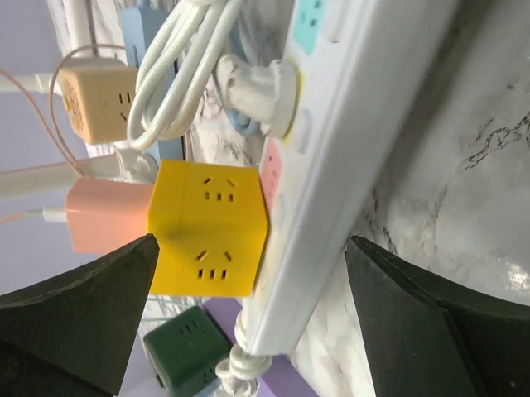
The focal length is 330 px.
Prompt: In a mirror-image copy of this photo, is the white power strip at pixel (363, 54) to the left or right of the yellow adapter cube at pixel (207, 221)? Answer in JSON.
Response: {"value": "left"}

Prompt: Shove the white power strip at pixel (363, 54) toward the yellow adapter cube at pixel (207, 221): does it go right or left in this picture? Answer in JSON.
Response: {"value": "left"}

Prompt: Sorting items by how far they are from the camera, farthest first, does the yellow adapter cube at pixel (207, 221) come after the white power strip at pixel (363, 54)? Answer in JSON.
Response: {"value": "no"}

Prompt: If the camera fired its flash, would the white power strip at pixel (363, 54) catch more of that light than the yellow adapter cube at pixel (207, 221)? Answer in JSON.
Response: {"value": "yes"}

